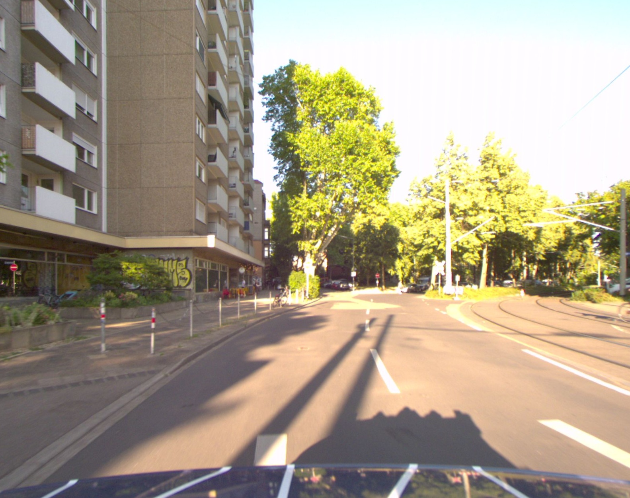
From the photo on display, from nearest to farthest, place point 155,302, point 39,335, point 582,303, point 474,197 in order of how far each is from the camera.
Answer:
point 39,335 < point 155,302 < point 582,303 < point 474,197

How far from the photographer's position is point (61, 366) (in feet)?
20.4

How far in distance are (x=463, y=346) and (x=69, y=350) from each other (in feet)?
29.4

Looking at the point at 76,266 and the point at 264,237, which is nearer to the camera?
the point at 76,266

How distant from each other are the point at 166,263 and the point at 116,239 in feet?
10.1

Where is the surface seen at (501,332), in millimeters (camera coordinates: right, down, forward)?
(5519, 2534, 11018)

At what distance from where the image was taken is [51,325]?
25.6 ft

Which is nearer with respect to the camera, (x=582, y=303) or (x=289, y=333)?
(x=289, y=333)

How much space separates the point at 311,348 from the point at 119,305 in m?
8.17

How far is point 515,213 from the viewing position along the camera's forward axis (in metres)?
37.6

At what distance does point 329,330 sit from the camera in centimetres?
1167

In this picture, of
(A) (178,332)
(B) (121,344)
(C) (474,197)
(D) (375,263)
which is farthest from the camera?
(D) (375,263)

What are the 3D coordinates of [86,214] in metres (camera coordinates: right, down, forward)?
(-12.16, -1.78, 18.64)

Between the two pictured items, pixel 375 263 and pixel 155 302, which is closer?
pixel 155 302

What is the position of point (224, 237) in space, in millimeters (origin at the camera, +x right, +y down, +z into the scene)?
(-6948, -861, 27342)

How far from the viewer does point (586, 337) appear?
10110 mm

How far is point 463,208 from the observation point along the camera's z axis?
3544 cm

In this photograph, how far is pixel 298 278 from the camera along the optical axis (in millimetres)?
35608

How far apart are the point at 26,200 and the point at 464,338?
20400 millimetres

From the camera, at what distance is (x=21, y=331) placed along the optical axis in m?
7.15

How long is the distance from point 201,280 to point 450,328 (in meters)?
41.0

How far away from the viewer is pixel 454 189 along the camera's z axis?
38934mm

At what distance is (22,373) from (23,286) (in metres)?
20.3
